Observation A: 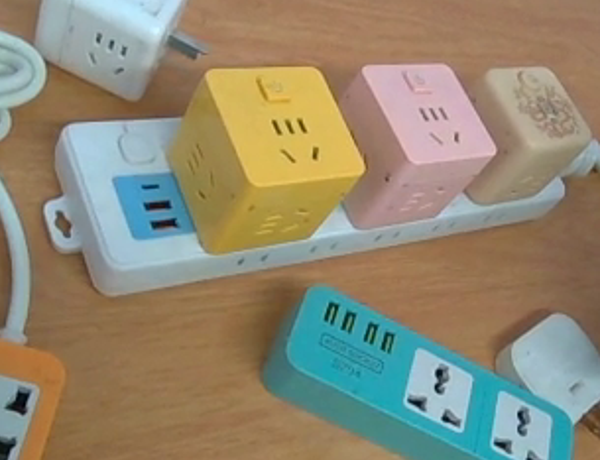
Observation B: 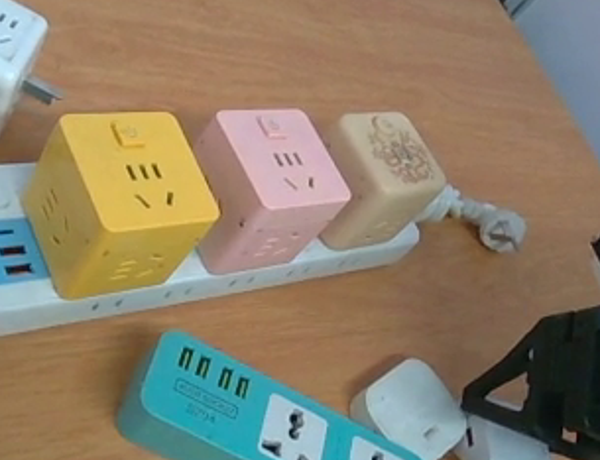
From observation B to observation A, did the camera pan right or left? left
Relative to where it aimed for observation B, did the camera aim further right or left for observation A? left
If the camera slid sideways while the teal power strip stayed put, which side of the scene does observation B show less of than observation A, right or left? left
